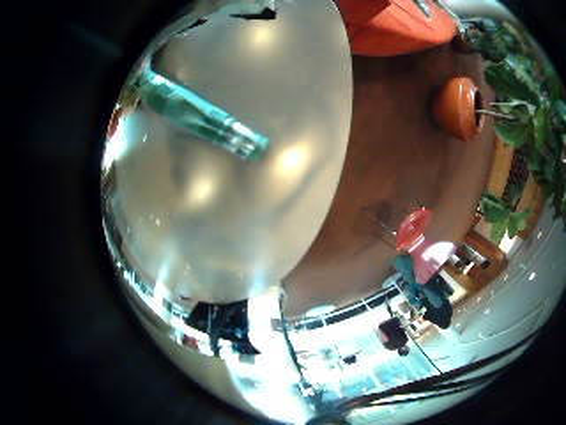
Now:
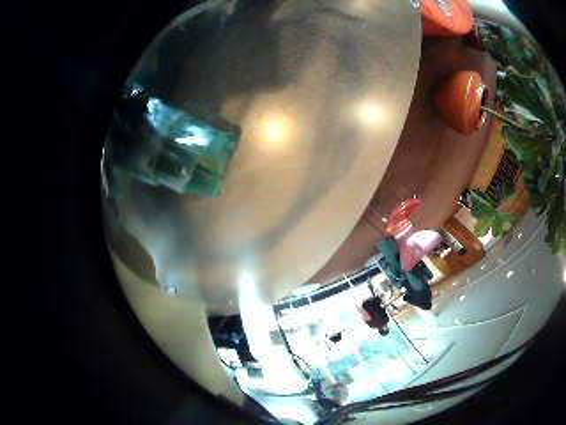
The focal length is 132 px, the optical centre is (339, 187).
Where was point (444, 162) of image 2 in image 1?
[454, 173]
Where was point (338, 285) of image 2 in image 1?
[354, 308]
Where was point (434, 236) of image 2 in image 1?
[449, 247]
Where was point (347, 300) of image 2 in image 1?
[364, 323]
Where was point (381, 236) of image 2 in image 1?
[395, 253]
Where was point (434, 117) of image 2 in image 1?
[435, 130]
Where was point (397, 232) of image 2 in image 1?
[409, 246]
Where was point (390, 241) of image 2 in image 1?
[405, 258]
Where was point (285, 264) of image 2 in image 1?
[285, 223]
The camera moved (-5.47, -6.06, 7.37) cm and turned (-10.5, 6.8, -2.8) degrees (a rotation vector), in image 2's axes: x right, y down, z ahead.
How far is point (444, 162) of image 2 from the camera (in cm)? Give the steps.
Same point in image 1: (454, 173)
Lens distortion: too large to triangulate
Estimated depth: about 176.9 cm
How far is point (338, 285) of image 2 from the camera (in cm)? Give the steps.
Same point in image 1: (354, 308)
Lens distortion: too large to triangulate
Estimated depth: about 254.5 cm
